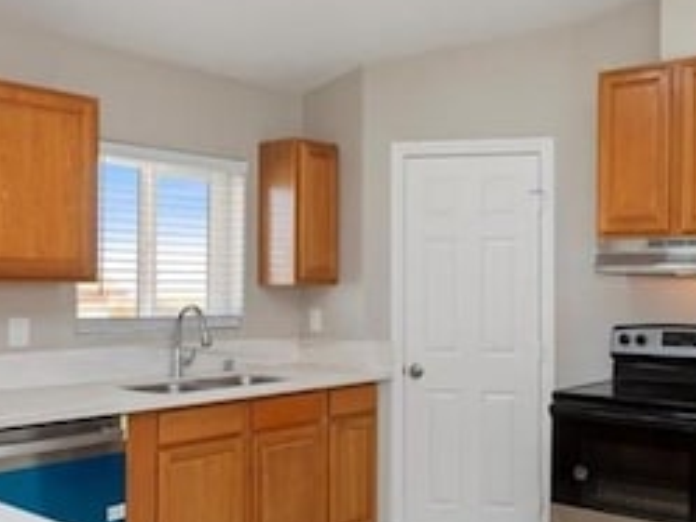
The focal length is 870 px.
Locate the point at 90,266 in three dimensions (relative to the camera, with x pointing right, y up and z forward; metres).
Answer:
(-0.97, -0.03, 3.55)

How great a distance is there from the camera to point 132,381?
404 cm

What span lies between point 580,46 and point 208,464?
2488 millimetres

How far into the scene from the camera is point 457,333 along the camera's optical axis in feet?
13.8

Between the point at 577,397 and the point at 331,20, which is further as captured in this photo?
the point at 331,20

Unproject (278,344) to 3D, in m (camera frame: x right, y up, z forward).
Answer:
(-0.35, -0.45, 4.66)

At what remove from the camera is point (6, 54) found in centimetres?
373

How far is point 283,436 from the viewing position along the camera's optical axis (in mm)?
3884

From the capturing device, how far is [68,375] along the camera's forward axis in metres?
3.86

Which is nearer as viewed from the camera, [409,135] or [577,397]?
[577,397]

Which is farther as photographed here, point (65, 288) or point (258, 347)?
point (258, 347)

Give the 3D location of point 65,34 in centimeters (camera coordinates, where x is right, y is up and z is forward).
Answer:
(-116, 95, 391)

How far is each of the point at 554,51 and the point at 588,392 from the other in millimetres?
1665

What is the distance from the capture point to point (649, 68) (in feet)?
10.9

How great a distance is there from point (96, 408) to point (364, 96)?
208 cm

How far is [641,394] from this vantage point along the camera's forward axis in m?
3.23

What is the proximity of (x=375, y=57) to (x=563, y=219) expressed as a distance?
124 cm

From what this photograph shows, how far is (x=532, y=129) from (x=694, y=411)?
1.67m

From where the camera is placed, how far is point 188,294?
14.4 feet

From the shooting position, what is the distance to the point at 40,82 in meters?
3.83

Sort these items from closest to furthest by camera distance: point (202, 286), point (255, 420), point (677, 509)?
point (677, 509)
point (255, 420)
point (202, 286)

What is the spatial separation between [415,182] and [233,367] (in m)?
1.29

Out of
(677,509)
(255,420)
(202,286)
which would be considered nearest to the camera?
(677,509)
